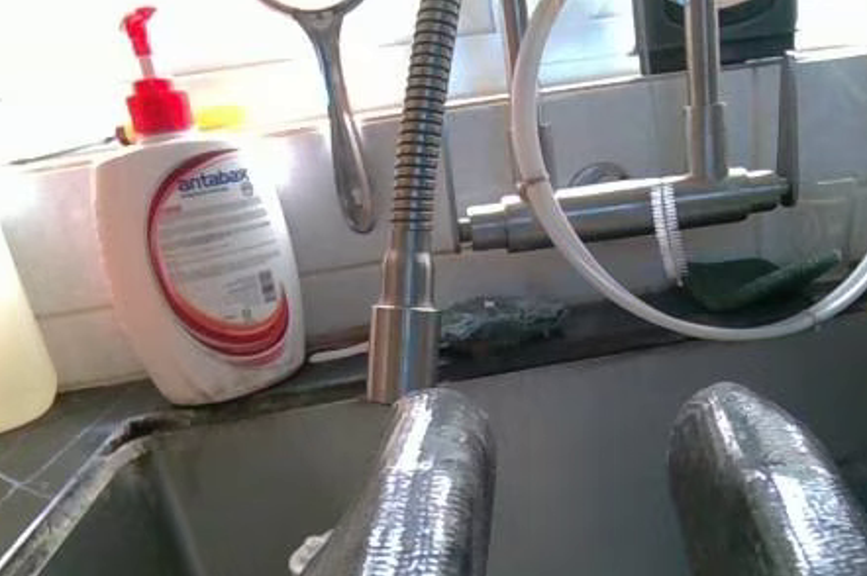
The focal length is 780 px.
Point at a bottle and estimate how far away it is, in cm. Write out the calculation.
Position in the image: (191, 220)
Opposite edges: (139, 11), (231, 396)
Size in the image = sqrt((231 - 139)^2 + (396 - 11)^2) = 396 px
Actual size: about 19.2 cm
Depth = focal length * actual size / size in the image = 780 * 19.2 / 396 = 37.8 cm
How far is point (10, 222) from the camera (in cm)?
43.0
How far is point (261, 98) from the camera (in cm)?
47.1
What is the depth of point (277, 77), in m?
0.478
